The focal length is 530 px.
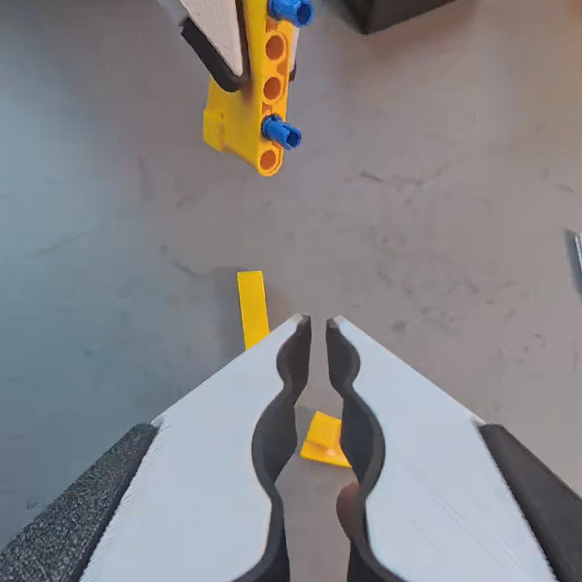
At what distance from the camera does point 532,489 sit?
76mm

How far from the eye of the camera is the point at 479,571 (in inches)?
2.48

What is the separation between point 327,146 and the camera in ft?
0.66

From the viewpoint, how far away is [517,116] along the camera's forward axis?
0.21m

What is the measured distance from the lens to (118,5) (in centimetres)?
21.4

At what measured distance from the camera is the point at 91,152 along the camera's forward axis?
19.4cm

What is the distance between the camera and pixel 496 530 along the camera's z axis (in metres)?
0.07
